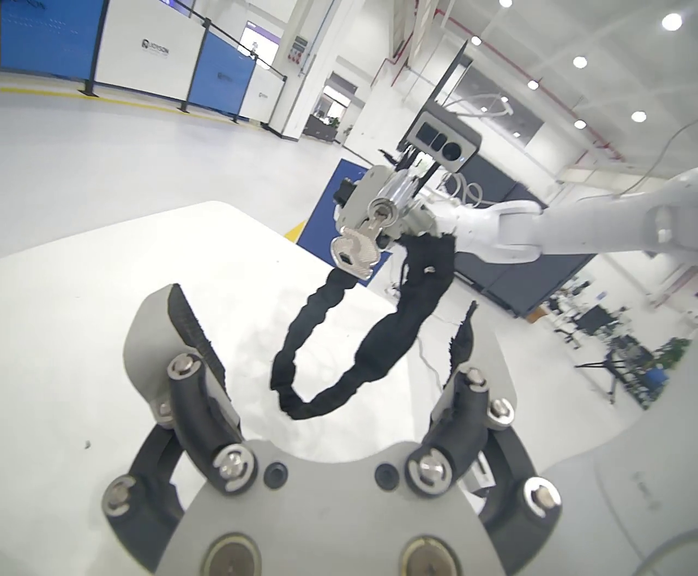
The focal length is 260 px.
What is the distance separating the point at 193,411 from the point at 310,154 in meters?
5.984

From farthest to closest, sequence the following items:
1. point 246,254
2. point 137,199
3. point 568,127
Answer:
point 568,127 > point 137,199 > point 246,254

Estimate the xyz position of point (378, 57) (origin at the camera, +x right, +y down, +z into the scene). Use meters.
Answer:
(1.002, -5.293, 5.599)

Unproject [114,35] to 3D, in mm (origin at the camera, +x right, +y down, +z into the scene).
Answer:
(-2097, -2459, 2171)

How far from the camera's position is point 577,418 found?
256.0 centimetres

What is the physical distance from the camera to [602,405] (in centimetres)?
323.8

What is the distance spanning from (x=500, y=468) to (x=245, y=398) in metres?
0.296

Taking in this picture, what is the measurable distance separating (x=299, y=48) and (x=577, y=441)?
682.2 centimetres

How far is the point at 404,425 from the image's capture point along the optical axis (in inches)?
16.24

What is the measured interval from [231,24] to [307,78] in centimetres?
160.0

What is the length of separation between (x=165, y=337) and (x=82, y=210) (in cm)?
172.1

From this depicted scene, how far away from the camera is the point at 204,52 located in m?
3.211

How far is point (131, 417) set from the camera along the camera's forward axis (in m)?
0.235

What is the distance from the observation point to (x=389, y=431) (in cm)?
38.6

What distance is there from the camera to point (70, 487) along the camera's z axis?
175 millimetres

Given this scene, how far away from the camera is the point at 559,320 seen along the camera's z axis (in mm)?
5213

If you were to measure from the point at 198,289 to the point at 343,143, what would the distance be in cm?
709.0

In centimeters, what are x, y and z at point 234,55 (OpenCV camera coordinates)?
(-147.8, -352.2, 366.0)

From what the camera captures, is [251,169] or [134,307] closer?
[134,307]

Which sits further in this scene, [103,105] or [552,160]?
[552,160]

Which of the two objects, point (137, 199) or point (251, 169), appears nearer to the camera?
point (137, 199)

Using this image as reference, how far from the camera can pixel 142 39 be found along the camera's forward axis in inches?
95.53

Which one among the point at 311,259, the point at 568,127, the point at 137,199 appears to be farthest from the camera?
the point at 568,127
